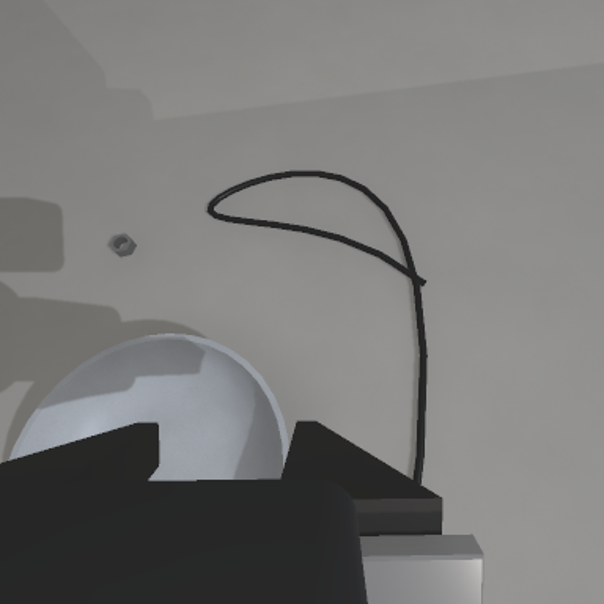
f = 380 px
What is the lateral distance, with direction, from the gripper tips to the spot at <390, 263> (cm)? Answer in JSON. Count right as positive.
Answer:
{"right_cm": 7.0}
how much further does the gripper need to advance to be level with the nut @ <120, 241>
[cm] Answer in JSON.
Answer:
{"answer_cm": 14.2}
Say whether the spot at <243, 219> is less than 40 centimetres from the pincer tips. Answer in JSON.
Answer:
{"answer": true}
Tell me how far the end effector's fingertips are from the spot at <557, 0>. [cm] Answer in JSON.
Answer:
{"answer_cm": 44.8}
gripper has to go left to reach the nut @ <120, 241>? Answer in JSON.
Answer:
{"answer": true}
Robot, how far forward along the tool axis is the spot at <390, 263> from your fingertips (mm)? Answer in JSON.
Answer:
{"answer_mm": 126}
